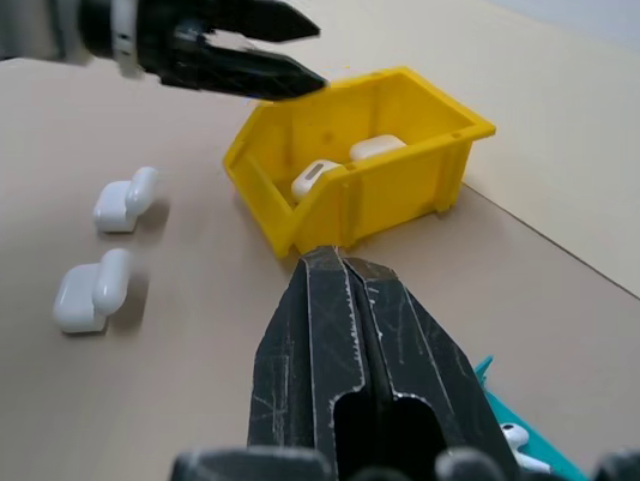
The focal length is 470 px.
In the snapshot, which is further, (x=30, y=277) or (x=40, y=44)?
(x=30, y=277)

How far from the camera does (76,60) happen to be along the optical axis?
0.290 m

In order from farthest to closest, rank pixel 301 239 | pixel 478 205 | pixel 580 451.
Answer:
pixel 478 205 > pixel 301 239 > pixel 580 451

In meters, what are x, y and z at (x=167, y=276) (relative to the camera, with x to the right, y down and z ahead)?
(-0.111, 0.026, 0.338)

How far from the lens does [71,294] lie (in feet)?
1.003

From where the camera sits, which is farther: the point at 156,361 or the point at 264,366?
the point at 156,361

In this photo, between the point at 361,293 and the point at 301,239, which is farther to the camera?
the point at 301,239

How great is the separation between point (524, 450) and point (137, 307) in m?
0.250

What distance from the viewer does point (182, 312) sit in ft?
1.037

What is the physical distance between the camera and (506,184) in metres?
0.422

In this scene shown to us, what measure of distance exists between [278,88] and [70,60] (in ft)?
0.434

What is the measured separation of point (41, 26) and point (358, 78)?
8.91 inches

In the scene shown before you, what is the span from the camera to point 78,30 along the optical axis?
27.3 centimetres

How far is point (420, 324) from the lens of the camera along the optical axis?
6.8cm

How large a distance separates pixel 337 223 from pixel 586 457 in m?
0.199

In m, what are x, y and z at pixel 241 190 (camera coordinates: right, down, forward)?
(-0.062, -0.039, 0.369)

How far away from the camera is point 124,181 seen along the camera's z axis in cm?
38.6

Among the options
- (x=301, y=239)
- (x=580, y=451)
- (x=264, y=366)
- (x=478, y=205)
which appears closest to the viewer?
(x=264, y=366)

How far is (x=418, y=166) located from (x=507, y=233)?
106 millimetres

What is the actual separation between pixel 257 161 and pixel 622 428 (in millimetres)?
294

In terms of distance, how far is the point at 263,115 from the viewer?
1.172 feet

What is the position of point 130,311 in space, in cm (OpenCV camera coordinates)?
(-12.9, 4.8, 31.4)

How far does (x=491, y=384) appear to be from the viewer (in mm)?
287
